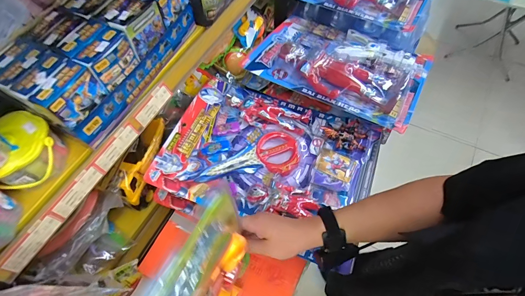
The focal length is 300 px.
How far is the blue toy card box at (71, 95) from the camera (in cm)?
43.7
